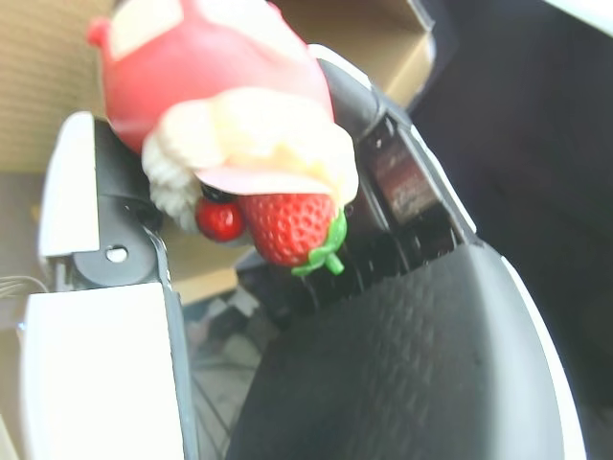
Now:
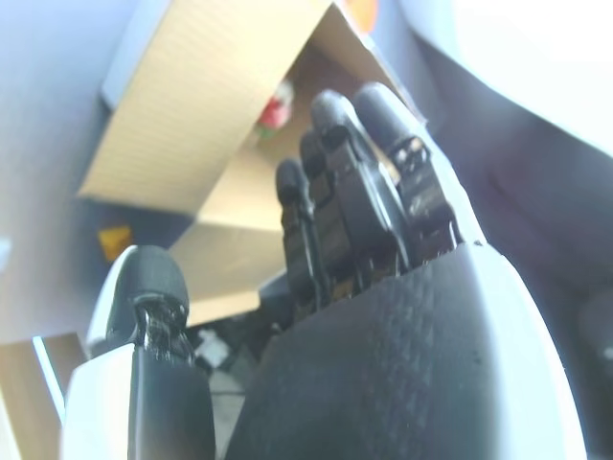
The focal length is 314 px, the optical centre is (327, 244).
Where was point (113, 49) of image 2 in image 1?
out of view
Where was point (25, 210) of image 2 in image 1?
out of view
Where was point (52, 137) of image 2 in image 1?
out of view
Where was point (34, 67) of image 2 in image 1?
out of view
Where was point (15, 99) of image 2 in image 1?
out of view
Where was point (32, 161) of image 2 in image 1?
out of view
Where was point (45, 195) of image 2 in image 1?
out of view
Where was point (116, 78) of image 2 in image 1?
out of view
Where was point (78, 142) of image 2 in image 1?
out of view
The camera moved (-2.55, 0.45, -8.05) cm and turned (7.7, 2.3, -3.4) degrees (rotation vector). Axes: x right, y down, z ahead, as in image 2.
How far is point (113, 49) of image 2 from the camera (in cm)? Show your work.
Same point in image 1: out of view, so can't triangulate
Depth ≈ 24.2 cm
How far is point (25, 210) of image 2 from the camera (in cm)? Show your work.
Same point in image 1: out of view, so can't triangulate
Depth ≈ 28.5 cm
